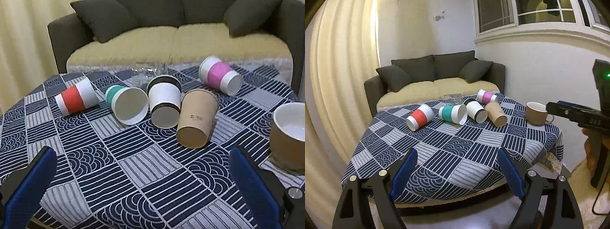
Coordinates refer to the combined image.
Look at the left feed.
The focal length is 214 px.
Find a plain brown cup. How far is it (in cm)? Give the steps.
Position in the image: (196, 119)
Edge pixels: (179, 115), (214, 121)
Span in pixels = √((214 − 179)² + (121 − 115)²) = 36 px
Real span ≈ 5.7 cm
Distance = focal length × real span / span in pixels = 214 × 5.7 / 36 = 33.9 cm
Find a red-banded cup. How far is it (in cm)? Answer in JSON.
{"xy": [75, 97], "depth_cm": 46.9}
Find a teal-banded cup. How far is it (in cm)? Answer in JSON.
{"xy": [127, 99], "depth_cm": 40.8}
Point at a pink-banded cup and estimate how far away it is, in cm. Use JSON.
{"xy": [220, 75], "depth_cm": 45.1}
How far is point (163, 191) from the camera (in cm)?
25.9
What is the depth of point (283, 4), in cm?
76.8
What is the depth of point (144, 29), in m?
1.33
